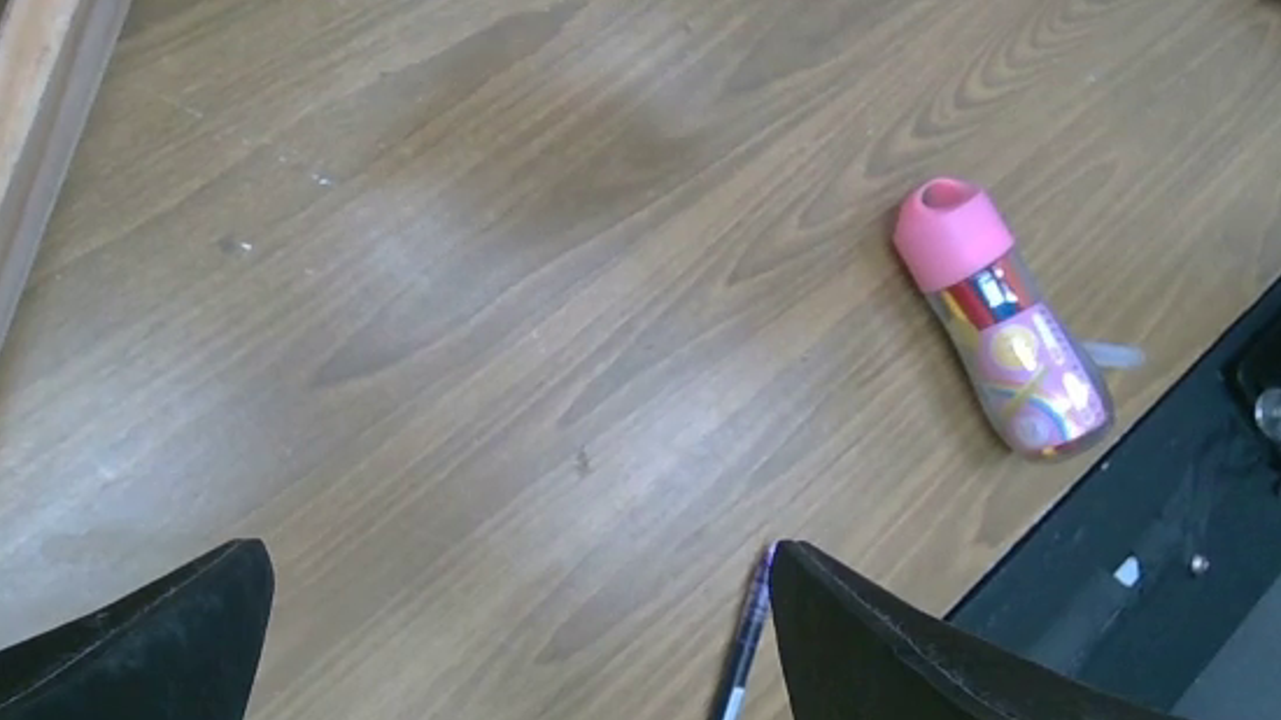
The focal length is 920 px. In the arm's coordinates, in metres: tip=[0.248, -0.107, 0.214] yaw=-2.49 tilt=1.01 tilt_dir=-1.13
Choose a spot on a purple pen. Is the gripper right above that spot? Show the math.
Purple pen: pixel (753, 611)
Where the gripper would land: (374, 548)
Gap right in the image ≈ 0.157 m
Gap up in the image ≈ -0.027 m
Image right, in the arm's axes = (cos(yaw), sin(yaw)) = (cos(-2.49), sin(-2.49)) = (-0.795, -0.606)
Image up, in the arm's axes = (-sin(yaw), cos(yaw)) = (0.606, -0.795)
Move = gap right · image right + gap up · image up = 0.157 · (-0.795, -0.606) + (-0.027) · (0.606, -0.795) = (-0.141, -0.074) m
Goal = tip + move = (0.248, -0.107) + (-0.141, -0.074) = (0.107, -0.181) m
Distance to move = √((-0.141)² + (-0.074)²) = 0.159 m
Lined up (within 0.02 m)? 0.159 ≥ 0.02, so no
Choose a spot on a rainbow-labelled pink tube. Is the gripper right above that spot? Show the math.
Rainbow-labelled pink tube: pixel (1039, 387)
Where the gripper would land: (374, 548)
Gap right in the image ≈ 0.280 m
Gap up in the image ≈ 0.068 m
Image right, in the arm's axes = (cos(yaw), sin(yaw)) = (cos(-2.49), sin(-2.49)) = (-0.795, -0.606)
Image up, in the arm's axes = (-sin(yaw), cos(yaw)) = (0.606, -0.795)
Move = gap right · image right + gap up · image up = 0.280 · (-0.795, -0.606) + 0.068 · (0.606, -0.795) = (-0.181, -0.224) m
Goal = tip + move = (0.248, -0.107) + (-0.181, -0.224) = (0.067, -0.331) m
Distance to move = √((-0.181)² + (-0.224)²) = 0.288 m
Lined up (within 0.02 m)? 0.288 ≥ 0.02, so no
